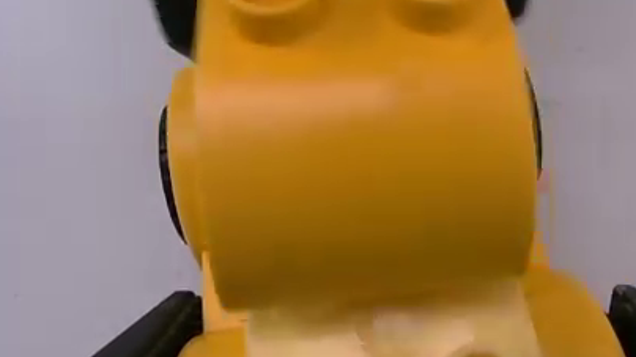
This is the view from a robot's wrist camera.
* **in-hand camera vertical offset from the gripper axis to the curved block located at (367,170):** 3.9cm up
* **end effector lateral offset to the curved block located at (367,170):** 0.4cm to the left
